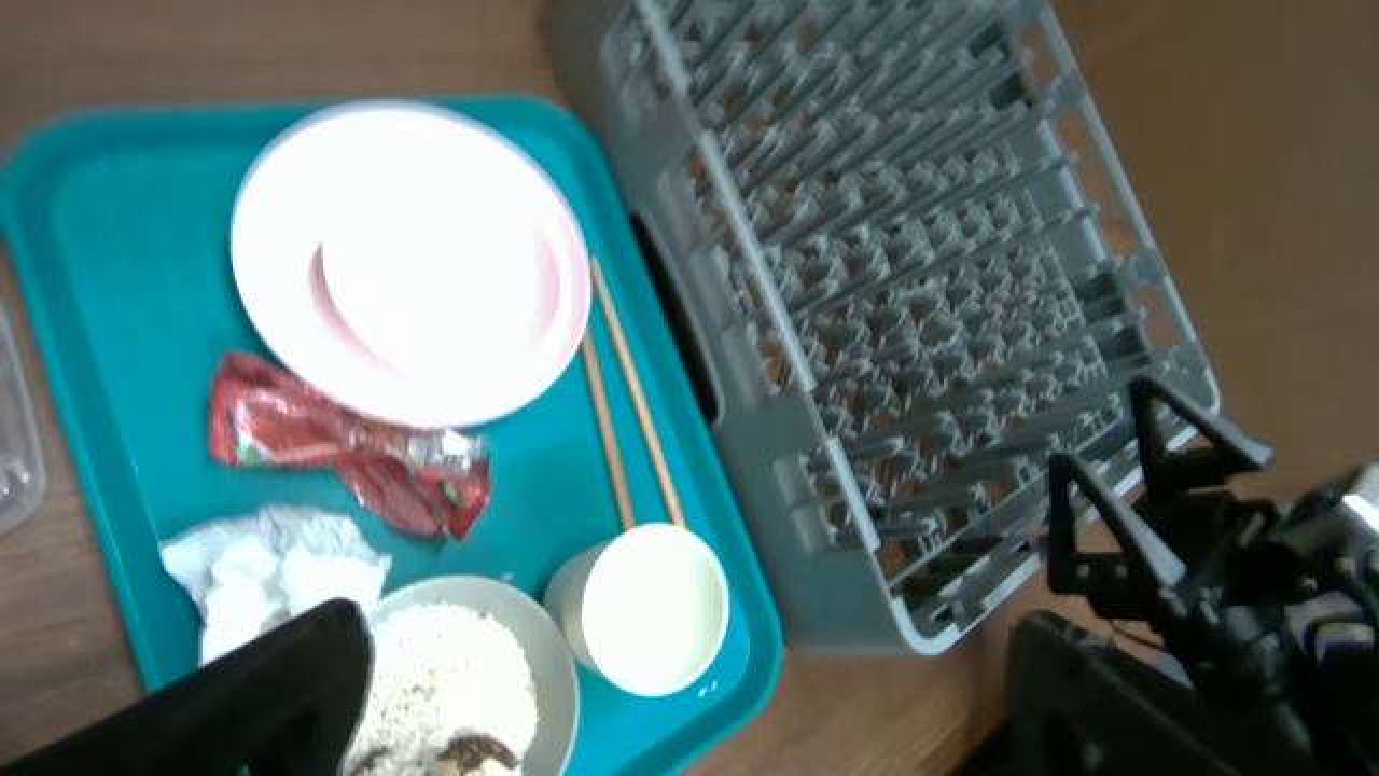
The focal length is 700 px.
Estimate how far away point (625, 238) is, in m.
0.457
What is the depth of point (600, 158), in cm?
46.3
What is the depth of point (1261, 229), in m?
0.756
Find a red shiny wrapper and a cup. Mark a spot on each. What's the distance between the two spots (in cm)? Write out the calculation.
Red shiny wrapper: at (414, 473), depth ≈ 35.1 cm
Cup: at (638, 604), depth ≈ 32.3 cm
Offset in the image plane ≈ 12.8 cm
Depth offset = 35.1 - 32.3 = 2.8 cm
Total distance = √(offset in the image plane² + depth offset²) = √(12.8² + 2.8²) = 13.1 cm
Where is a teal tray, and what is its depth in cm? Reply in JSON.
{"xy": [121, 179], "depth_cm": 33.2}
